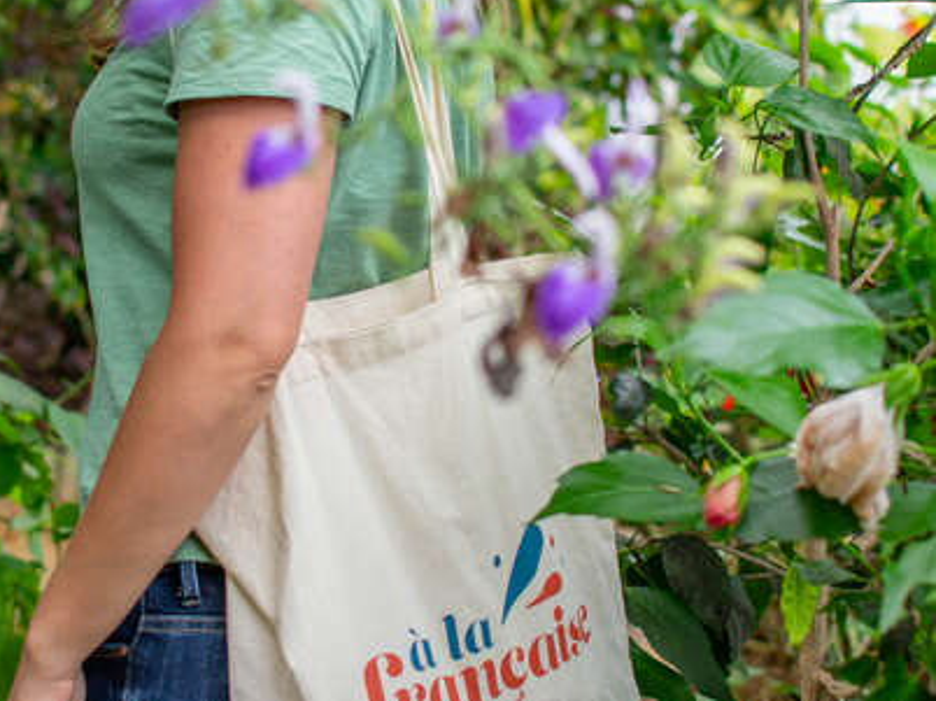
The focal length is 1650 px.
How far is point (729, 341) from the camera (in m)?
0.906
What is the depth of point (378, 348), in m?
1.257
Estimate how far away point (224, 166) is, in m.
1.138
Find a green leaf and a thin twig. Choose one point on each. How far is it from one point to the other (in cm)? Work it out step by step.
Green leaf: at (788, 331), depth: about 93.2 cm
Thin twig: at (806, 133), depth: about 127.3 cm
Difference in the image plane: about 17.4 cm
Depth difference = 127.3 - 93.2 = 34.1 cm
Straight-line distance = sqrt(difference in the image plane^2 + depth difference^2) = sqrt(17.4^2 + 34.1^2) = 38.3 cm
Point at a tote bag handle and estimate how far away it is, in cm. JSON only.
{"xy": [431, 122], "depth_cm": 117.7}
